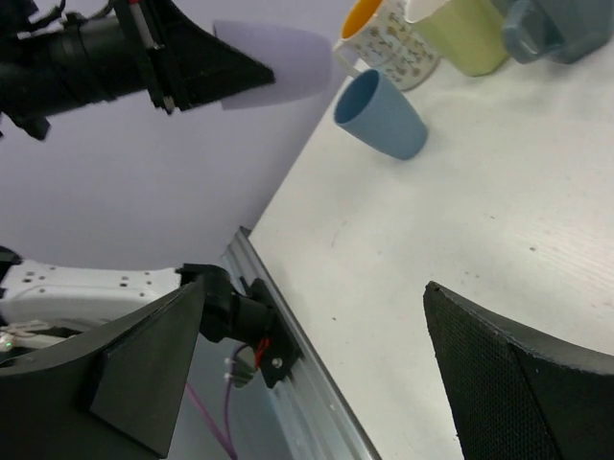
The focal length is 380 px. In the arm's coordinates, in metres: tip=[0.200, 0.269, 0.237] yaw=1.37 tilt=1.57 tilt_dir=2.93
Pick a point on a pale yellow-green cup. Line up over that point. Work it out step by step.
Pale yellow-green cup: at (461, 29)
Going straight down, the gripper lands at: (554, 396)
Error right in the picture ≈ 0.078 m, after correcting for the viewing angle (in raw pixels, the point is left of the landing spot)
Error up in the picture ≈ 0.325 m
Picture right, in the arm's axes = (cos(yaw), sin(yaw)) = (cos(1.37), sin(1.37)) = (0.199, 0.980)
Picture up, in the arm's axes = (-sin(yaw), cos(yaw)) = (-0.980, 0.199)
Move = error right × picture right + error up × picture up = 0.078 × (0.199, 0.980) + 0.325 × (-0.980, 0.199) = (-0.303, 0.141) m
New position = tip + move = (0.200, 0.269) + (-0.303, 0.141) = (-0.103, 0.410) m
Distance to move = √((-0.303)² + 0.141²) = 0.334 m
Lined up before moving (within 0.02 m)? 0.334 ≥ 0.02, so no
